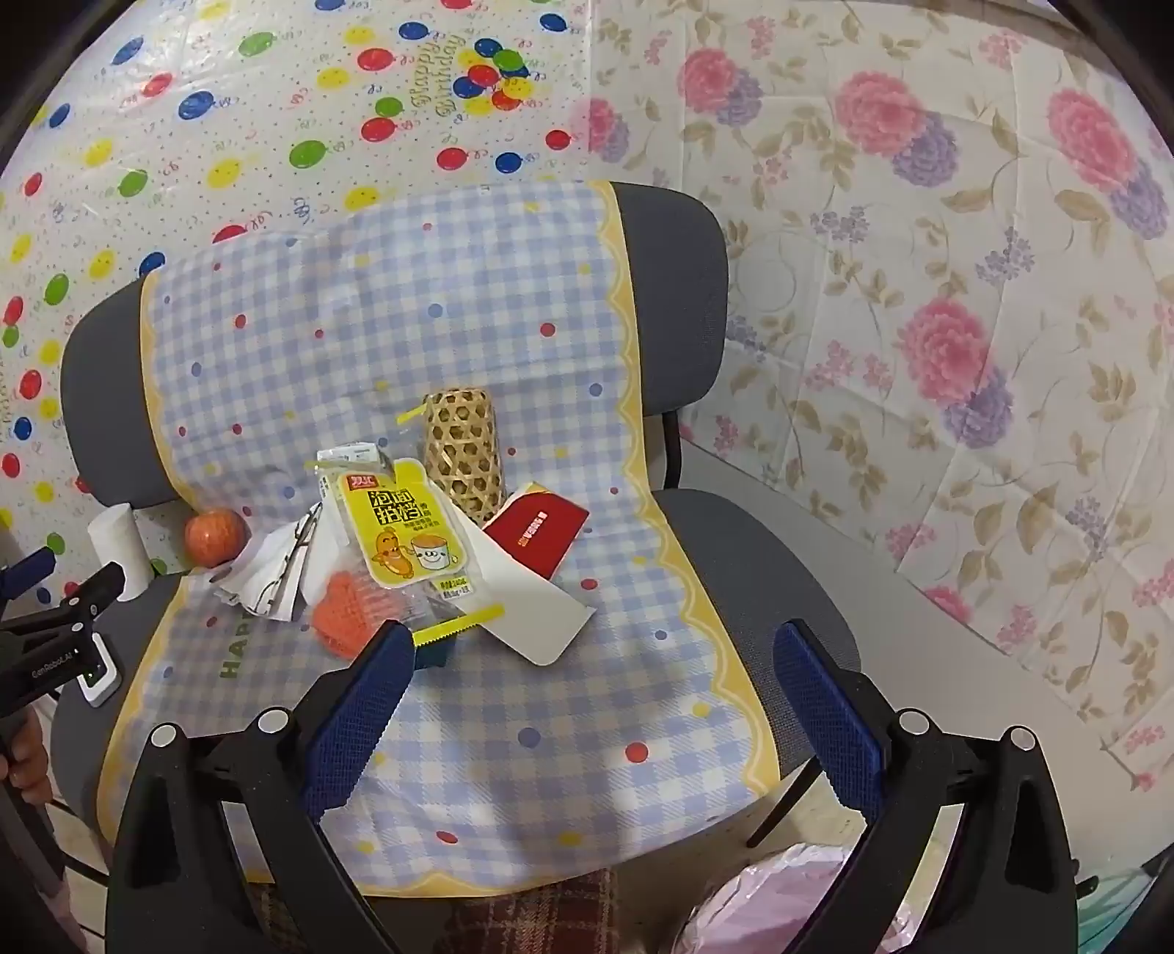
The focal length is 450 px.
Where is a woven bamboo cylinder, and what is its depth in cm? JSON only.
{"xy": [462, 461], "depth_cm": 40.9}
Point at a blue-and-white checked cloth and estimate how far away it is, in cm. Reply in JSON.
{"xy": [511, 773], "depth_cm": 25.3}
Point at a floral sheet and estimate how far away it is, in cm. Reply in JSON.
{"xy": [874, 187], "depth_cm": 33.0}
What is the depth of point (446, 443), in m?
0.403
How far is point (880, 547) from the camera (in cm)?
49.4
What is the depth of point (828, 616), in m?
0.358
